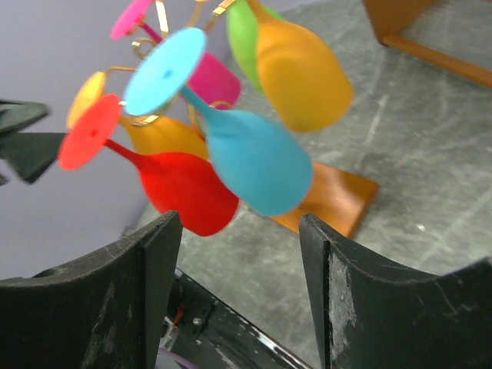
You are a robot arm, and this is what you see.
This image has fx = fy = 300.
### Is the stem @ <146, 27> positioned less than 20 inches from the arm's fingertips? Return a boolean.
true

